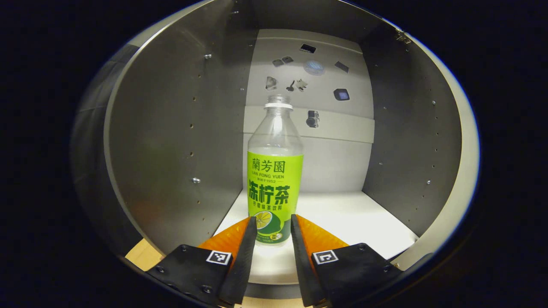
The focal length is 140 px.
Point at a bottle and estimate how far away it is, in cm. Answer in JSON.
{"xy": [275, 146], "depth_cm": 12.6}
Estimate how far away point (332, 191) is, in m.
0.36
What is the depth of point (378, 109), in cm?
27.8
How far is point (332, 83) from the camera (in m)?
0.30
